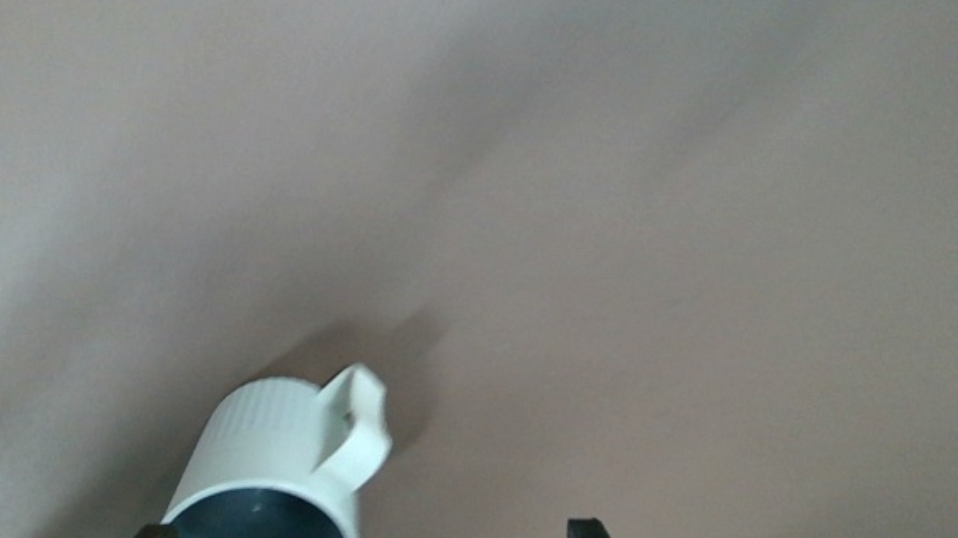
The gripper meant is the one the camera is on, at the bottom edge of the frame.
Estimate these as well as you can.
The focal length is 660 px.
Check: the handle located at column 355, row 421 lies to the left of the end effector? Yes
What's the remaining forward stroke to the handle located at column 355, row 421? Approx. 0.100 metres
